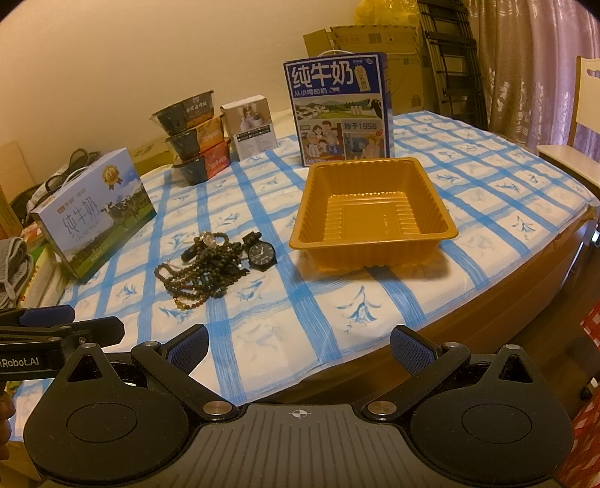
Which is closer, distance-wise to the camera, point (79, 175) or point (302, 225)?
point (302, 225)

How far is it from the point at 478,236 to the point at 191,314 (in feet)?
1.502

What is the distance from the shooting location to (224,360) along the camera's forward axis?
308mm

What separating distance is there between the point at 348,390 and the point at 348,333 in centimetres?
7.0

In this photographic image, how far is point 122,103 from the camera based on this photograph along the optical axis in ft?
3.318

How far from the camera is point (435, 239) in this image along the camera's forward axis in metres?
0.313

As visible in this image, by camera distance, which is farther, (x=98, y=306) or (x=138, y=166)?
(x=138, y=166)

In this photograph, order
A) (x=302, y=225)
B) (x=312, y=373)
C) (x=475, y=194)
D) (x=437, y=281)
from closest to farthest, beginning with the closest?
(x=312, y=373) → (x=437, y=281) → (x=302, y=225) → (x=475, y=194)

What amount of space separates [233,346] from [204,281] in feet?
0.449

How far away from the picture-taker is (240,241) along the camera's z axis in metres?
0.485

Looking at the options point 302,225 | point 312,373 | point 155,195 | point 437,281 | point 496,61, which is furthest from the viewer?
point 496,61

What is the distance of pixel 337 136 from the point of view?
610 millimetres

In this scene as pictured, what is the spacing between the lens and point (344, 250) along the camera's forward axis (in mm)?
357

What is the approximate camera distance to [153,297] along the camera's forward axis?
0.418 m

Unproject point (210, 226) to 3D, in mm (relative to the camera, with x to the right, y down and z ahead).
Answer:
(-182, -67, 557)

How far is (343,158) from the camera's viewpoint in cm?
64.3

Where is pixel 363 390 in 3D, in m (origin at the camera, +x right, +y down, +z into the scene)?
(0.077, 0.159, 0.309)

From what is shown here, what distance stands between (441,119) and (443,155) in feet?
1.366

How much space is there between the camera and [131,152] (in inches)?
44.30

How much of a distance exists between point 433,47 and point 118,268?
1812 mm

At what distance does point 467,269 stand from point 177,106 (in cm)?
76.3

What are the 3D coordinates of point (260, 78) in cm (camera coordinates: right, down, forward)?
(-19.8, -91.9, 120.5)

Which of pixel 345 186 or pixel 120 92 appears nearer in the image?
pixel 345 186
